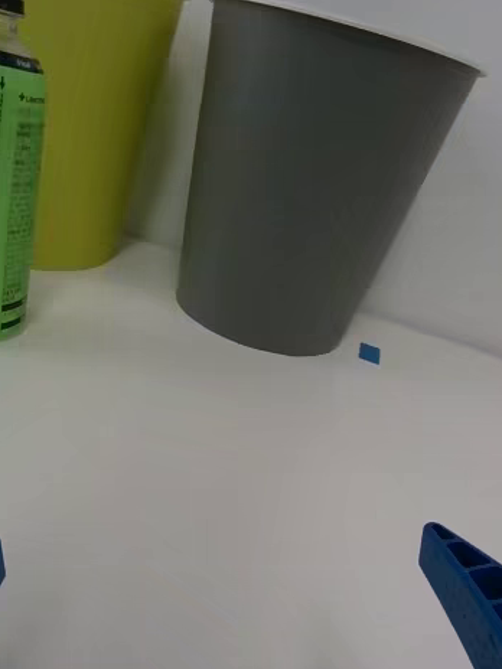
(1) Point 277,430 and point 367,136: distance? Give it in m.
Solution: 0.197
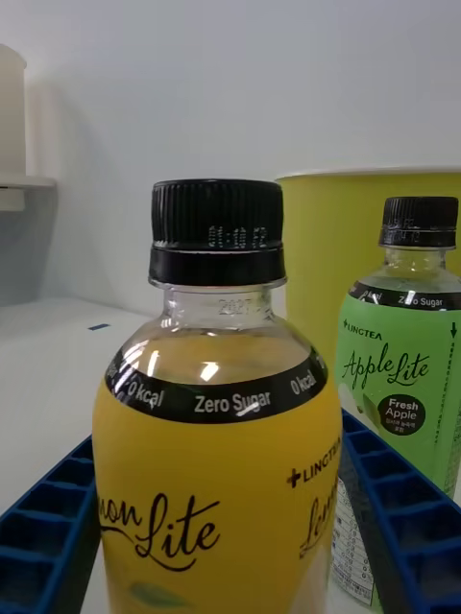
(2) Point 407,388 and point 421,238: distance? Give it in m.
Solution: 0.063
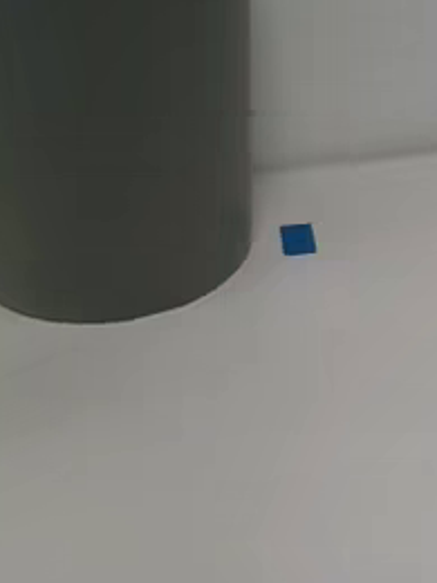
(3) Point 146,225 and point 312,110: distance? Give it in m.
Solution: 0.210
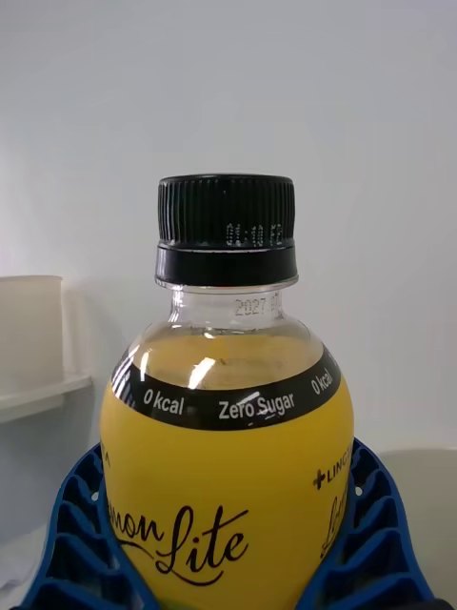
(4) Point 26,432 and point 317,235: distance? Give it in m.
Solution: 0.989
